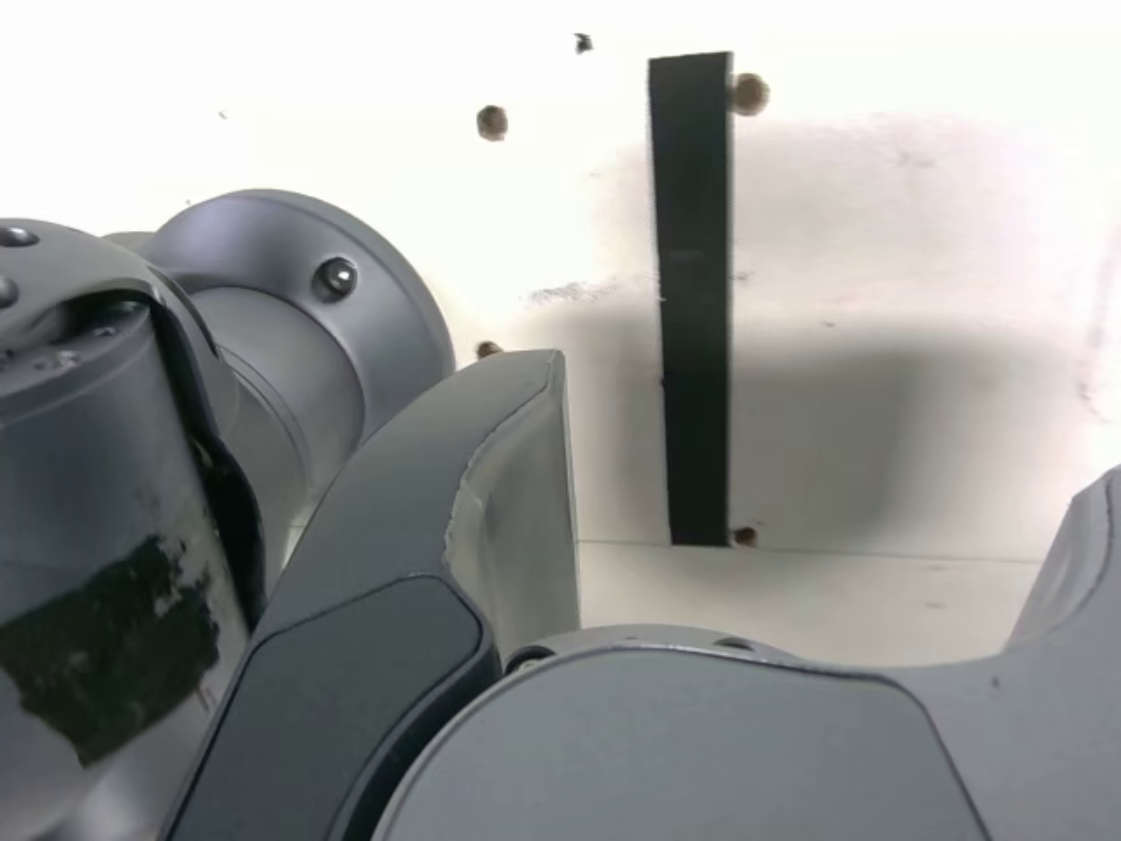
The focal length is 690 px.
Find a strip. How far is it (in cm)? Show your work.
Position in the image: (694, 298)
Edges: (689, 55), (689, 544)
Apparent size = 544 - 55 = 489 px
Real size ≈ 14.8 cm
Distance = focal length * real size / apparent size = 690 * 14.8 / 489 = 20.9 cm
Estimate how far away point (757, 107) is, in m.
0.164
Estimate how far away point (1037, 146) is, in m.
0.157
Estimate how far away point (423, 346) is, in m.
0.207
